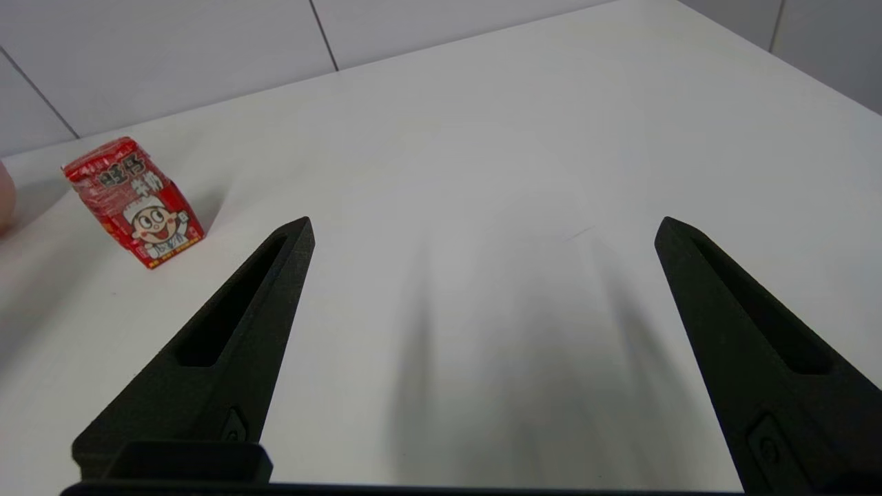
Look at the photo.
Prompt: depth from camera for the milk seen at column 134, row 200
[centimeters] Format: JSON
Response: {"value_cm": 29}

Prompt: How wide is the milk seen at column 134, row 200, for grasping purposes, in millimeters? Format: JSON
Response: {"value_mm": 51}

